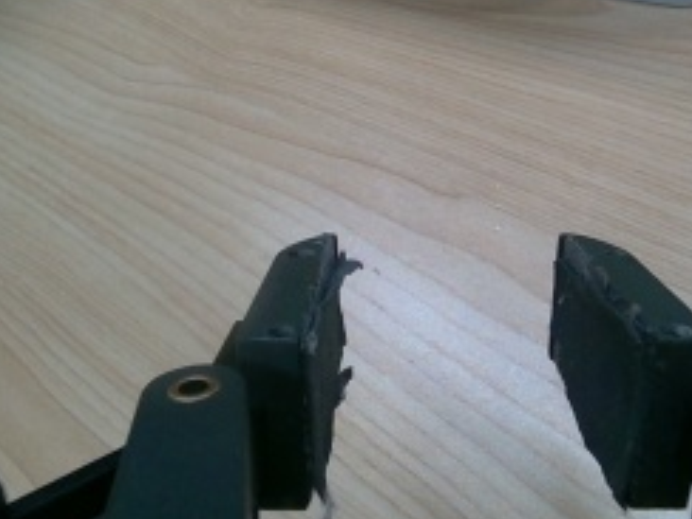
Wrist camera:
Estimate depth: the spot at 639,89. The camera is 7.4 inches from the spot at 639,89.
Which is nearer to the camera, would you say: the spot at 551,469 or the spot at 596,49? Looks like the spot at 551,469.
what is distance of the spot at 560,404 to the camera That's 5.8 inches.
